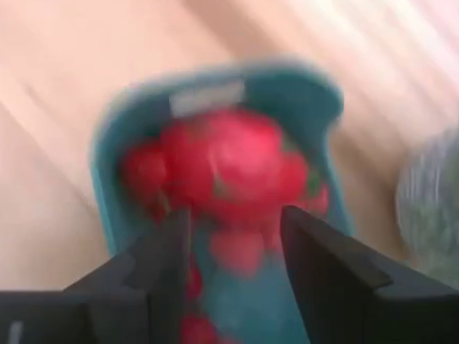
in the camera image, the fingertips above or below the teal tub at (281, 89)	below
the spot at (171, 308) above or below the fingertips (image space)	below
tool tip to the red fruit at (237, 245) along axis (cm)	3.6
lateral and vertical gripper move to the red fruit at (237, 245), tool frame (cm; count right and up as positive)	0.3, -3.7
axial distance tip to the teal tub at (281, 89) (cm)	5.0
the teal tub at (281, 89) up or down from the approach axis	up
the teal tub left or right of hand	right
